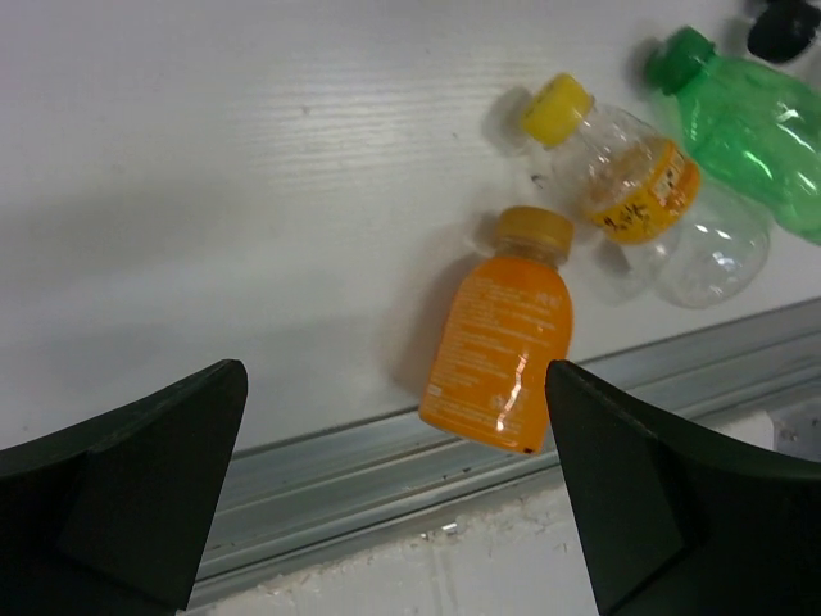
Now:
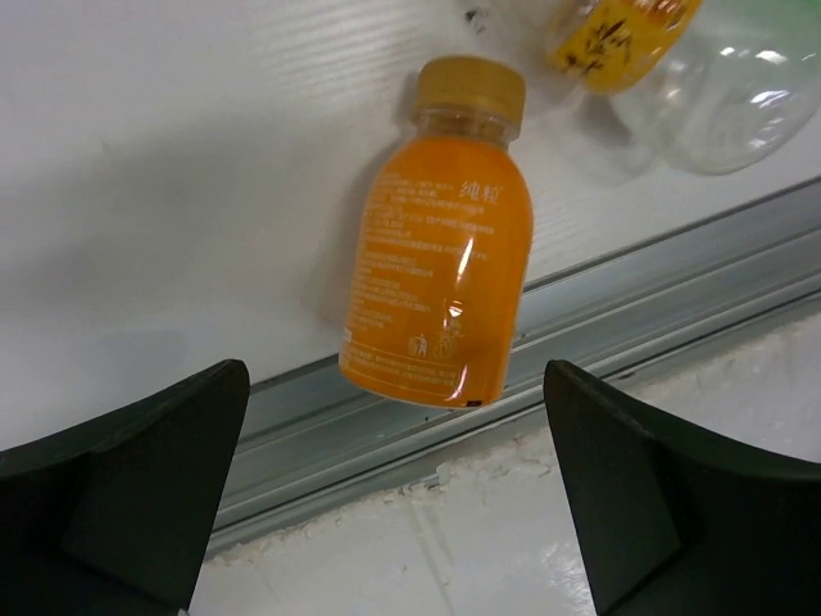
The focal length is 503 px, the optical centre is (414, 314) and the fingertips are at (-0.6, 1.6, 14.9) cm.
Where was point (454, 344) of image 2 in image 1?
[522, 404]
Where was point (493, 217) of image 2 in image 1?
[554, 318]
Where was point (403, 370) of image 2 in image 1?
[484, 419]
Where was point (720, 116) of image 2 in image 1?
[691, 268]
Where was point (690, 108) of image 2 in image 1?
[669, 258]
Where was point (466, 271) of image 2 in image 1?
[534, 352]
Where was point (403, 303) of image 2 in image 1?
[488, 370]
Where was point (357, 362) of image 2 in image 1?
[445, 411]
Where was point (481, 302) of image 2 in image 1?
[542, 375]
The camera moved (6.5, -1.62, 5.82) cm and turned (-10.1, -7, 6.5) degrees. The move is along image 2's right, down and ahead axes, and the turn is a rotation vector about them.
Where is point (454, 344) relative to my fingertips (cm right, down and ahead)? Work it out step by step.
Same point in image 1: (522, 404)
Lens distortion: small
With the camera's turn undone = (522, 404) rotated by (10.1, 7, -6.5) degrees = (591, 299)
Parallax in x = 591 - 454 = 137 px
Pixels from centre = 591 - 414 = 177 px
Depth = (focal length * move right - pixels from centre * move ahead) / parallax = (503 * 6.5 - 177 * 5.82) / 137 = (3269.5 - 1030.14) / 137 = 2239.36 / 137 = 16.3 cm
Right of the camera = (x - centre x) * depth / focal length = (454 - 414) * 16.3 / 503 = 1.3 cm
Down from the camera = (y - centre y) * depth / focal length = (344 - 314) * 16.3 / 503 = 1.0 cm
From the fingertips = (right, down, depth) - fingertips = (1.3, 1.0, 16.3) - (-0.6, 1.6, 14.9) = (1.9, -0.6, 1.4) cm
Is that point where the fingertips would close? maybe
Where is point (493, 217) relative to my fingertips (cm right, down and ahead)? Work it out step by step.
Same point in image 1: (554, 318)
Lens distortion: small
With the camera's turn undone = (554, 318) rotated by (10.1, 7, -6.5) degrees = (620, 206)
Parallax in x = 620 - 493 = 127 px
Pixels from centre = 620 - 414 = 206 px
Depth = (focal length * move right - pixels from centre * move ahead) / parallax = (503 * 6.5 - 206 * 5.82) / 127 = (3269.5 - 1198.92) / 127 = 2070.58 / 127 = 16.3 cm
Right of the camera = (x - centre x) * depth / focal length = (493 - 414) * 16.3 / 503 = 2.6 cm
Down from the camera = (y - centre y) * depth / focal length = (217 - 314) * 16.3 / 503 = -3.1 cm
From the fingertips = (right, down, depth) - fingertips = (2.6, -3.1, 16.3) - (-0.6, 1.6, 14.9) = (3.2, -4.7, 1.4) cm
Is that point where the fingertips would close? no
